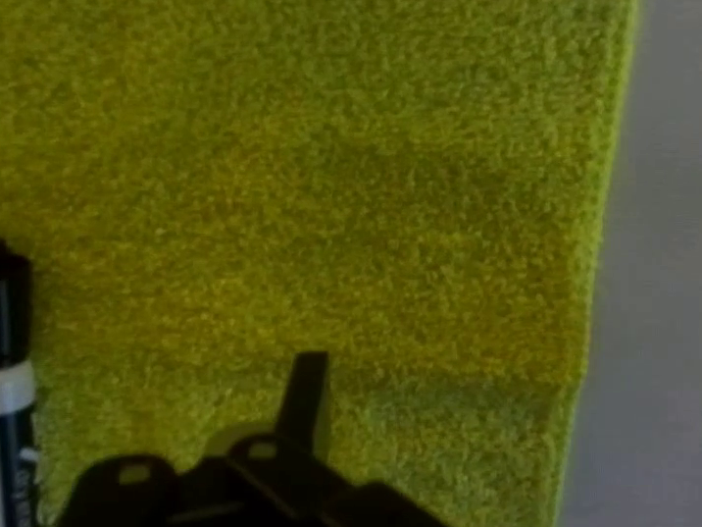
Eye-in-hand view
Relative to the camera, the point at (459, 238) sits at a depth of 6.5 inches.
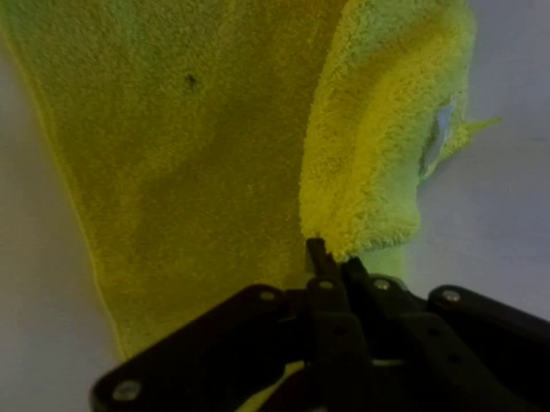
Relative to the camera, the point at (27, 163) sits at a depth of 8.4 inches.
